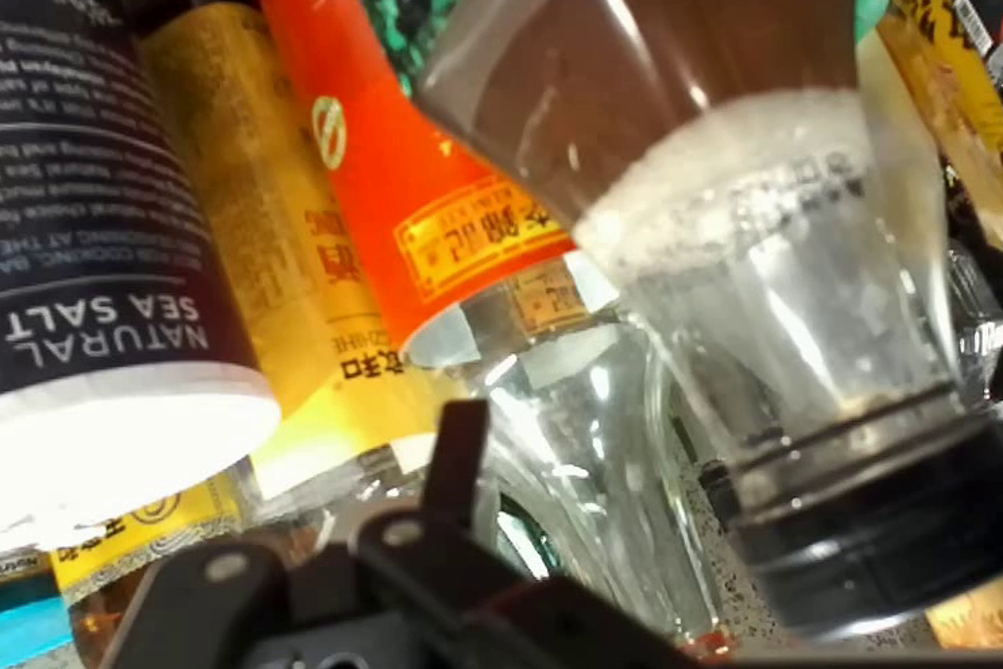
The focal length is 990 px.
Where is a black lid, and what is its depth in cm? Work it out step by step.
Location: (860, 557)
Endpoints: (871, 480), (925, 608)
Size in pixels = sqrt((925 - 871)**2 + (608 - 480)**2) = 139 px
Actual size ~ 1.7 cm
Distance from the camera = focal length * actual size / size in pixels = 990 * 1.7 / 139 = 12.1 cm
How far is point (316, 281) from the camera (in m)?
0.246
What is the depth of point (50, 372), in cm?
16.8
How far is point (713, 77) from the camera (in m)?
0.140
